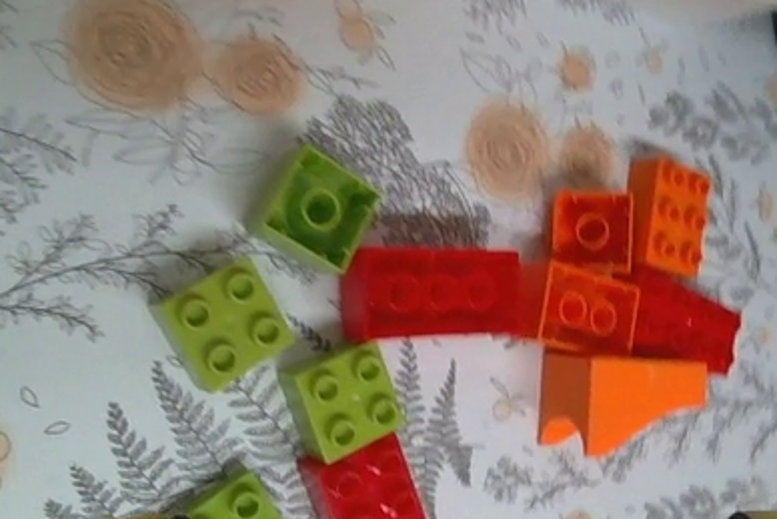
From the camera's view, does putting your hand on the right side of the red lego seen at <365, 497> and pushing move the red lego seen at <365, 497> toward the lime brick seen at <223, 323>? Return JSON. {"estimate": "yes"}
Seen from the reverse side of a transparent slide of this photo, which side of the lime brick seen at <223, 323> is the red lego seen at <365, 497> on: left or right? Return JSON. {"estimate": "left"}
